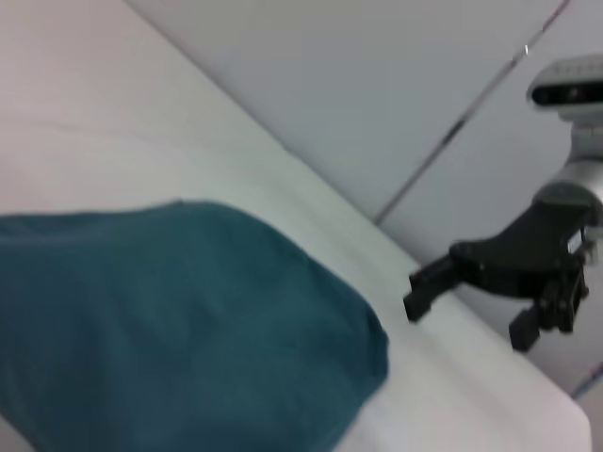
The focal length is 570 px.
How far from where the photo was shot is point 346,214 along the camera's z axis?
2.700 feet

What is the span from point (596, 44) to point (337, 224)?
39.0 cm

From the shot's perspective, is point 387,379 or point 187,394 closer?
point 187,394

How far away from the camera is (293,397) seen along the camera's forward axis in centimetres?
38.2

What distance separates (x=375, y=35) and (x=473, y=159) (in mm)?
229

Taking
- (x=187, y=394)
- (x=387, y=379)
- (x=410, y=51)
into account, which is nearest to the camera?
(x=187, y=394)

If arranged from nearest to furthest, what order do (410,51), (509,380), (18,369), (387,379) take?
1. (18,369)
2. (387,379)
3. (509,380)
4. (410,51)

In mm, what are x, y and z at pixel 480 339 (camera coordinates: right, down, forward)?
(234, 140, 733)

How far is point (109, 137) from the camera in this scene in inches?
21.41

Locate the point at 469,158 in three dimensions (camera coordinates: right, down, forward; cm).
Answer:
(24.4, -9.9, 80.6)

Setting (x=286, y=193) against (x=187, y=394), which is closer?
(x=187, y=394)

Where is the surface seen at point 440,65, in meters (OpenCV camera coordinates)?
(0.202, -0.228, 0.803)

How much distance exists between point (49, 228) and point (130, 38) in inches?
22.15

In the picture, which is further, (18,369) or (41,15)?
(41,15)

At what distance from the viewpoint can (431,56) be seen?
0.81 metres

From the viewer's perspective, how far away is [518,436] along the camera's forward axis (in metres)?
0.57

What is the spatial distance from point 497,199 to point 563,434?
0.31 metres

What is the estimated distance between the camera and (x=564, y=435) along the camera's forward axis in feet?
2.12

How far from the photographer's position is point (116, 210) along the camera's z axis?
44.2cm

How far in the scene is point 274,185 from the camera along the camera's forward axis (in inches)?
28.63

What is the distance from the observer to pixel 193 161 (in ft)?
2.05

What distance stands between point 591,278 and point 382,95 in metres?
0.38

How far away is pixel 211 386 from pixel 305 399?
0.08 meters
